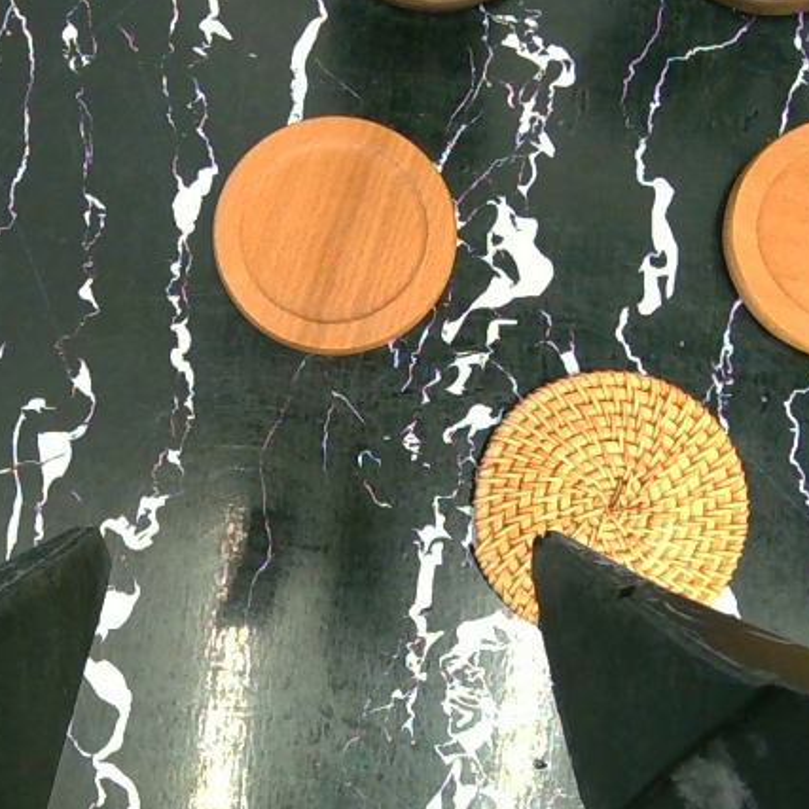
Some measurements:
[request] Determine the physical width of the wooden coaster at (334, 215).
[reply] 8.9 centimetres
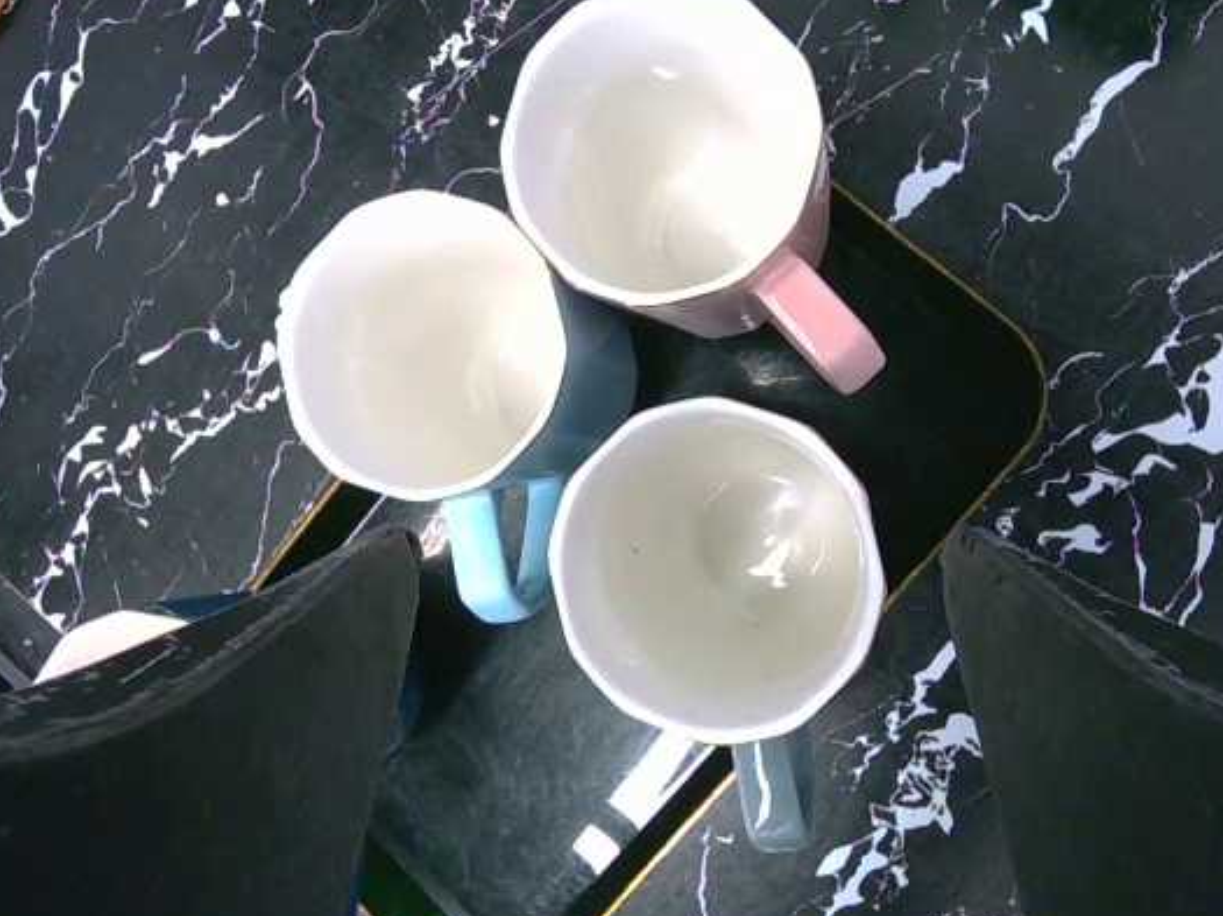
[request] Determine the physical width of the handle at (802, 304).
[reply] 1.6 centimetres
